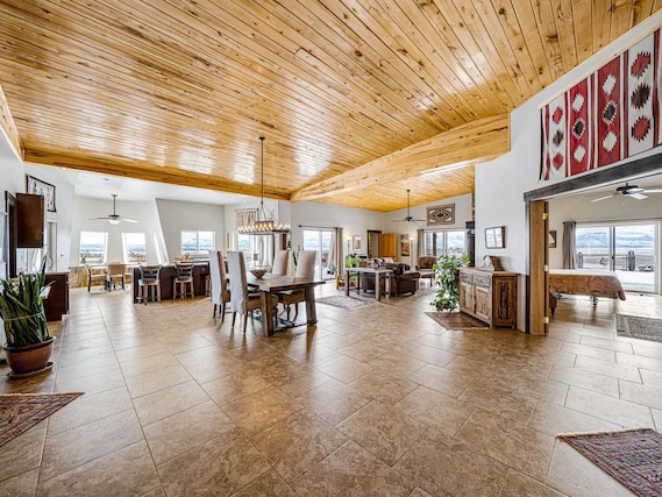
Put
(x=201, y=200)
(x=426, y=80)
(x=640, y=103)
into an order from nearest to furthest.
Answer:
(x=640, y=103)
(x=426, y=80)
(x=201, y=200)

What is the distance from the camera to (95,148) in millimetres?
5016

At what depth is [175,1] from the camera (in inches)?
85.7

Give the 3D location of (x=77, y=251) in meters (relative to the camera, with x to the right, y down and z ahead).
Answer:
(-8.01, 0.11, 9.26)

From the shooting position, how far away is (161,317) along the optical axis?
16.9 ft

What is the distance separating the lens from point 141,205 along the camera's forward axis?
1053 centimetres

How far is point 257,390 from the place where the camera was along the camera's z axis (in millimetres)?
2506

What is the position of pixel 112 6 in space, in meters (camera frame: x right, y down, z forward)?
(-1.65, -1.84, 2.21)

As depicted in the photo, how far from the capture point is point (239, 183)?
24.9 feet

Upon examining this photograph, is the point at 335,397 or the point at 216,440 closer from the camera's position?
the point at 216,440

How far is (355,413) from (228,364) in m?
1.58

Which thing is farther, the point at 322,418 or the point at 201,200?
the point at 201,200

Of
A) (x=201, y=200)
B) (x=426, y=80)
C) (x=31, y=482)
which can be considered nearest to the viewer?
(x=31, y=482)

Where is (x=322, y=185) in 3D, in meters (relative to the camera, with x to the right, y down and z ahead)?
(-0.20, -1.68, 7.56)

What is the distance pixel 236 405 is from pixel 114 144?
16.0ft

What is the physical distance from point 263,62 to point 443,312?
4838 millimetres

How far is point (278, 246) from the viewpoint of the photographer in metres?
8.64

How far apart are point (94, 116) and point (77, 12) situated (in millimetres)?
2016

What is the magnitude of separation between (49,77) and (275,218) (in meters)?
5.86

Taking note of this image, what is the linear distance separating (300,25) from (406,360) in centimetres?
339

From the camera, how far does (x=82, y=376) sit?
2.84m

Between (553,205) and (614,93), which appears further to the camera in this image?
(553,205)

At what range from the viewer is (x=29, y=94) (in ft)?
11.2
